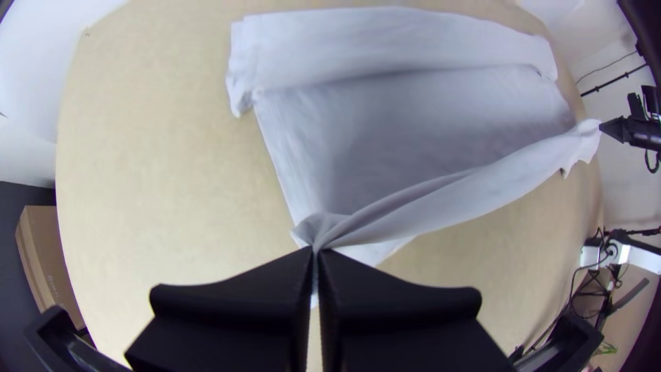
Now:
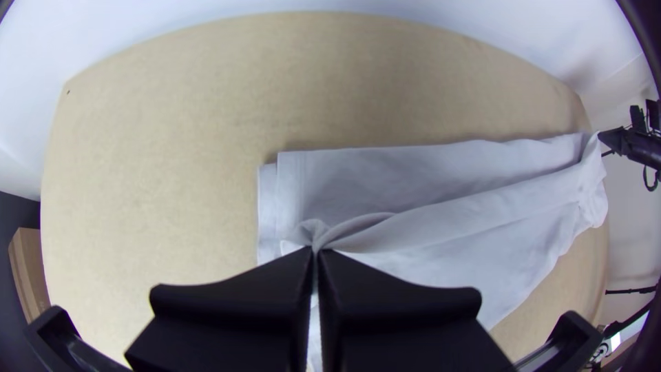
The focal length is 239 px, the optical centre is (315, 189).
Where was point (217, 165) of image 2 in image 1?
[207, 32]
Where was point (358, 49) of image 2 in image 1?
out of view
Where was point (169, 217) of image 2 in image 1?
[172, 65]
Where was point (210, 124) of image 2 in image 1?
[203, 15]
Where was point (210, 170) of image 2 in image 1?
[202, 35]
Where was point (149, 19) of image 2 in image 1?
out of view
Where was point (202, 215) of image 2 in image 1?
[195, 58]
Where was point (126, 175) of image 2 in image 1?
[142, 55]
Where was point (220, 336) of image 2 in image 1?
on the gripper
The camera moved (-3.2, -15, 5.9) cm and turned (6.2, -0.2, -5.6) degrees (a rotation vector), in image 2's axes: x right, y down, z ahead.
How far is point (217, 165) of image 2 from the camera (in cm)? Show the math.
In image 1: (207, 32)
Lens distortion: too large to triangulate
Estimated depth ≈ 16.9 cm
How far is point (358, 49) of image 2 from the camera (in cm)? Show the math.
In image 1: out of view, so can't triangulate
Estimated depth ≈ 20.5 cm
